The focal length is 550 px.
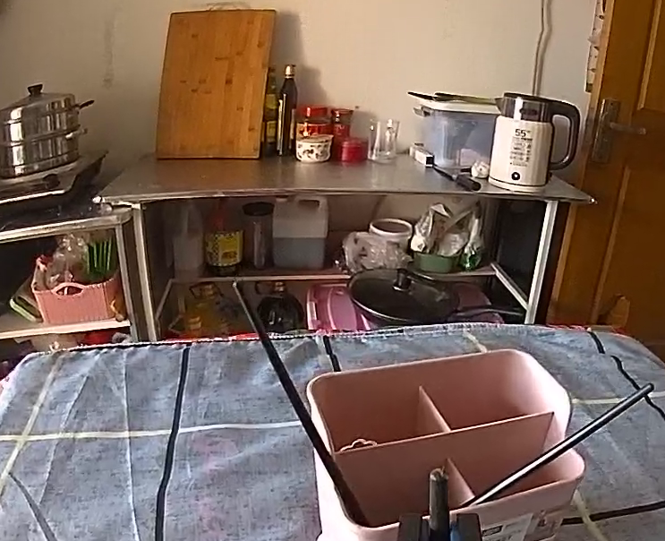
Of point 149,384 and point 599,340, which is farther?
point 599,340

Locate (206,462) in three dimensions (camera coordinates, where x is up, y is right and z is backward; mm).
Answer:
(-155, -111, -437)

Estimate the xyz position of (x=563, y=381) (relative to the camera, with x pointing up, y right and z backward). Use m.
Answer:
(-0.116, 0.249, -0.551)

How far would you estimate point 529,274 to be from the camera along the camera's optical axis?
1.45 meters

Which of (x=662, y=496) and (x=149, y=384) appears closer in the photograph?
(x=662, y=496)

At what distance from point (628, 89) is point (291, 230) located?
1.02 meters

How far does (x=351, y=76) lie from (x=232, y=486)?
1400 mm

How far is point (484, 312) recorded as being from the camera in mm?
1349

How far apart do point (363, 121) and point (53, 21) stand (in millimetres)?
1037

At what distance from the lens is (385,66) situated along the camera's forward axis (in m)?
1.58

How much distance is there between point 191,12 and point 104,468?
4.549 feet

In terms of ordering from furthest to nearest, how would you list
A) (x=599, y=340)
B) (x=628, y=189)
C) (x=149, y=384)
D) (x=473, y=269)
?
1. (x=473, y=269)
2. (x=628, y=189)
3. (x=599, y=340)
4. (x=149, y=384)

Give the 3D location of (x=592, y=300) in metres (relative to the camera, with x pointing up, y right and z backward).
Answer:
(-0.072, 0.783, -1.544)

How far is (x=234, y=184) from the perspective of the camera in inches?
50.10

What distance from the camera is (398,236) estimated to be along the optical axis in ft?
5.34

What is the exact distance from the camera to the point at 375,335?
0.64 meters

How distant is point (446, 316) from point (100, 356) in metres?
0.98

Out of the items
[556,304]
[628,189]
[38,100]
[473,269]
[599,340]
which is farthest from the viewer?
[473,269]

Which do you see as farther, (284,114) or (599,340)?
(284,114)

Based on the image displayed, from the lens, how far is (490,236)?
1692mm

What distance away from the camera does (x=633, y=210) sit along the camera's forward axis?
1.44 metres

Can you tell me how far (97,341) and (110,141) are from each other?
0.61 meters

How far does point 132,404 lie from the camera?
0.52m
